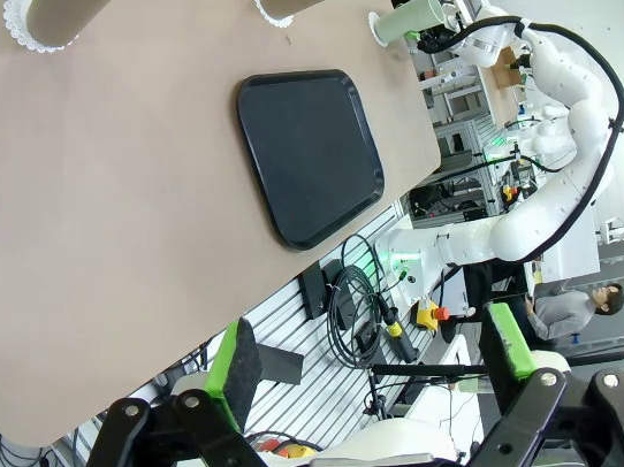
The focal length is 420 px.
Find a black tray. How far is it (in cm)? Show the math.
Pixel: (303, 119)
Opposite edges: (288, 74), (338, 228)
Size in the image = sqrt((338 - 288)^2 + (228 - 74)^2) = 162 px
Actual size ≈ 26.6 cm
Distance from the camera = focal length * actual size / size in the image = 420 * 26.6 / 162 = 69.0 cm
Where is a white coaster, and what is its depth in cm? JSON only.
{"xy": [282, 23], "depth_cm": 67.3}
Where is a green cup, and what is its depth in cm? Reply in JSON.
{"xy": [420, 14], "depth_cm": 94.5}
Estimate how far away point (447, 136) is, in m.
2.589
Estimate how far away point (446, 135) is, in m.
2.589
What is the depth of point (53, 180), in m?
0.329
